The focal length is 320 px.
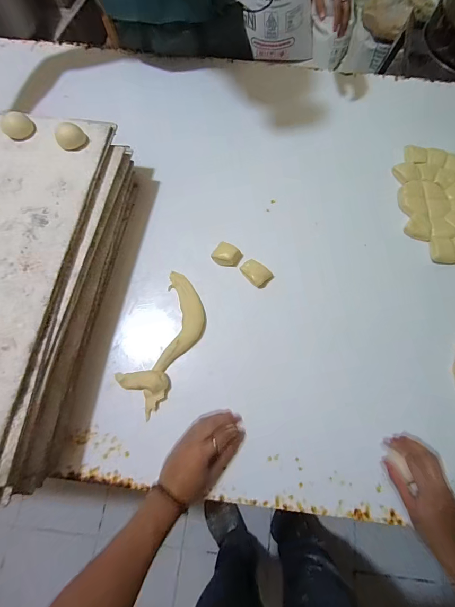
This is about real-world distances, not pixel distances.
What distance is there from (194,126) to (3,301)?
55.3 centimetres

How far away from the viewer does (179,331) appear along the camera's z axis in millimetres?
615

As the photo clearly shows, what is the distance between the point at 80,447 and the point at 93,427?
0.033 m

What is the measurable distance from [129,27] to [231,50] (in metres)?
0.274

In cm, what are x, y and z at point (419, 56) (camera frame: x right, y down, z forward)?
(62.7, -80.8, 89.9)

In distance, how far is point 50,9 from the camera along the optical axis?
5.490 ft

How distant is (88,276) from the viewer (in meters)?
0.562

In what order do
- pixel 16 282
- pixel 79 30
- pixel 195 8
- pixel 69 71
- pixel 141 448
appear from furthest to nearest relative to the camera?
pixel 79 30
pixel 69 71
pixel 195 8
pixel 141 448
pixel 16 282

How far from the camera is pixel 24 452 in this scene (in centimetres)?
46.8

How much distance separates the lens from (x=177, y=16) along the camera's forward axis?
2.177 ft

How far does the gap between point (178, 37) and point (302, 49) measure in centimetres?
133.4

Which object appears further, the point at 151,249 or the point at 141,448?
the point at 151,249

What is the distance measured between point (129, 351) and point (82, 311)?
0.356 feet

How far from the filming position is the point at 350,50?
4.836ft

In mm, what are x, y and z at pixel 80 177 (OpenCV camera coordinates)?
(-255, -225, 557)

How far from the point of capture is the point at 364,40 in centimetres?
138.4

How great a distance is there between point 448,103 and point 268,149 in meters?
0.558

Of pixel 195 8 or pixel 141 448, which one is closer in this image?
pixel 141 448

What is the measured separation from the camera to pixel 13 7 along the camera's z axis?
1.406m

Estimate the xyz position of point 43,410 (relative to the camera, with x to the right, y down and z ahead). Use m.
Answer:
(-0.260, 0.147, 0.497)

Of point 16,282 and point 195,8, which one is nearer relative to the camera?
point 16,282

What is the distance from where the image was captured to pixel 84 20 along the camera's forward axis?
184.7cm

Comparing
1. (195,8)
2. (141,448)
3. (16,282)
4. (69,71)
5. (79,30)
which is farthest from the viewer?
(79,30)
